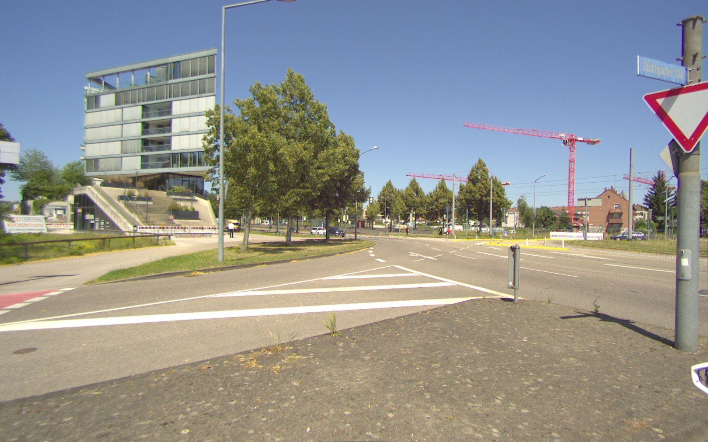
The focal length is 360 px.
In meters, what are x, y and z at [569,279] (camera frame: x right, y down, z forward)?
(5.78, 1.45, 9.87)

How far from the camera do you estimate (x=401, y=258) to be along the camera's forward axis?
15.3 metres

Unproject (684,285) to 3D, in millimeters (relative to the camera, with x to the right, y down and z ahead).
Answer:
(7981, 1445, 8848)

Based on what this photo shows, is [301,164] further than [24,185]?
No

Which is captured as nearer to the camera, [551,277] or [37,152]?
[551,277]

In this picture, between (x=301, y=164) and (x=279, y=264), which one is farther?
(x=301, y=164)

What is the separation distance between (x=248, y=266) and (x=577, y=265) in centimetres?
1148

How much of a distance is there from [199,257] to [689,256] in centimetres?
2046

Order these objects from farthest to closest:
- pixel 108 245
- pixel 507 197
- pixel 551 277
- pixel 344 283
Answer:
pixel 507 197, pixel 108 245, pixel 551 277, pixel 344 283

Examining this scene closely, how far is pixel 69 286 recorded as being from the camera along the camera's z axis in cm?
853

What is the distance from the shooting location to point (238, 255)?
50.8 ft

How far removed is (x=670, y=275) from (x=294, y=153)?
17618 millimetres

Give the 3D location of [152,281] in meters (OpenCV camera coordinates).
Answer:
(-5.20, 1.41, 9.26)

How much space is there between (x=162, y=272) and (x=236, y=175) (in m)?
9.36

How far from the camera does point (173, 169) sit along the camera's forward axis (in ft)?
211

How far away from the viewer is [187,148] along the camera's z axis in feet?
200

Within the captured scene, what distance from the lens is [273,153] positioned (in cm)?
1910

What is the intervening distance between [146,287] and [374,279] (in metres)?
5.46

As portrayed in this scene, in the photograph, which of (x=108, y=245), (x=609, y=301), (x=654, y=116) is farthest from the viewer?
(x=108, y=245)

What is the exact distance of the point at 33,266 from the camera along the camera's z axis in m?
11.2

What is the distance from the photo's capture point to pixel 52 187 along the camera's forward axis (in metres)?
74.4

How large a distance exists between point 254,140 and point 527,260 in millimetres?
12696

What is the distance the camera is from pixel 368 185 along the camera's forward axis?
34930 mm
